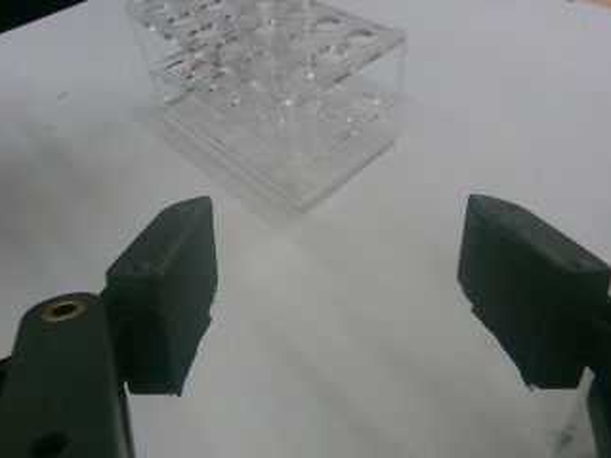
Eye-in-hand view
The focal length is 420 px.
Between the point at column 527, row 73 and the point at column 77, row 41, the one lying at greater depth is the point at column 77, row 41.
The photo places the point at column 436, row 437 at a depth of 157 mm.
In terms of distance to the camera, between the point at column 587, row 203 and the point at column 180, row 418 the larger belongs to the point at column 587, row 203.
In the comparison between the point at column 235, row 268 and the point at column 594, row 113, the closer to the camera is the point at column 235, row 268.
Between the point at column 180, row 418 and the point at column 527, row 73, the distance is 316 mm.
